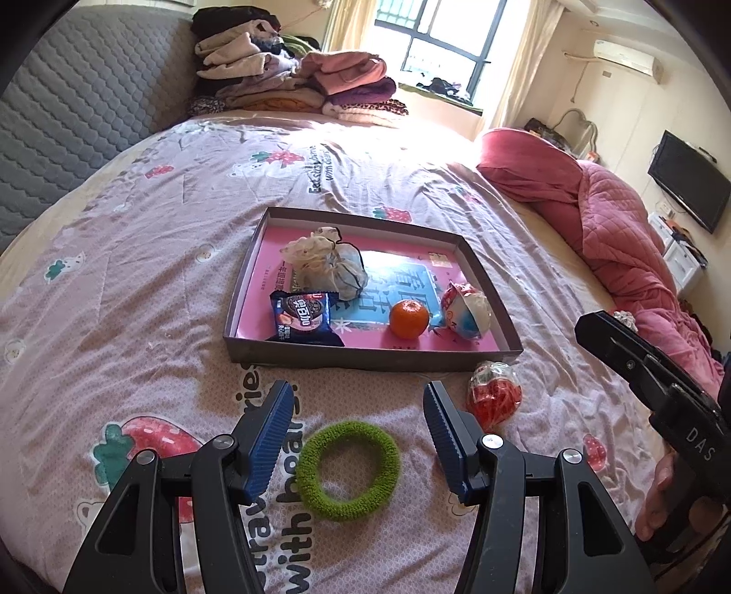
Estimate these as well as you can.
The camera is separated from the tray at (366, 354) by 23.7 centimeters.
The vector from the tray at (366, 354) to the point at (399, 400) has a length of 5.0 centimeters.
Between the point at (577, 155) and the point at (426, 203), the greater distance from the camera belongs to the point at (577, 155).
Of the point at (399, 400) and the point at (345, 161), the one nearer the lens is the point at (399, 400).
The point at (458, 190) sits 60.3 centimeters from the camera.
